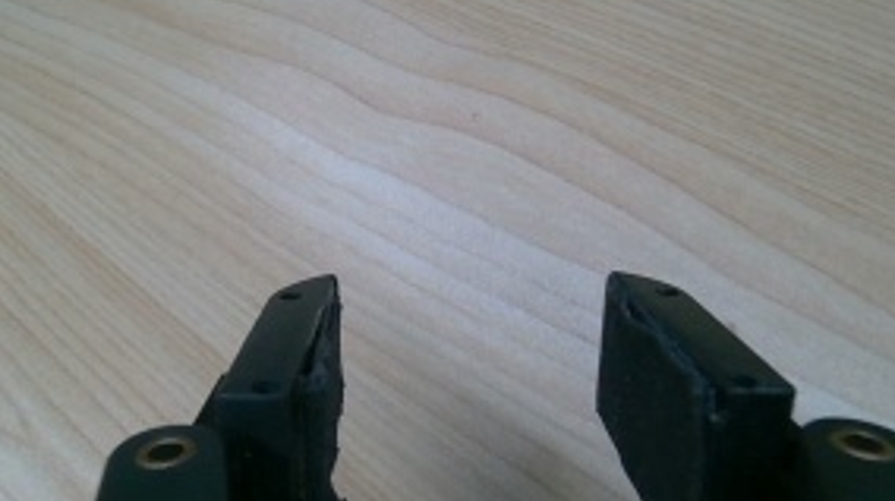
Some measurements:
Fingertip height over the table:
3cm
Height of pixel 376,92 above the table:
0cm
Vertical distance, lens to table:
13cm
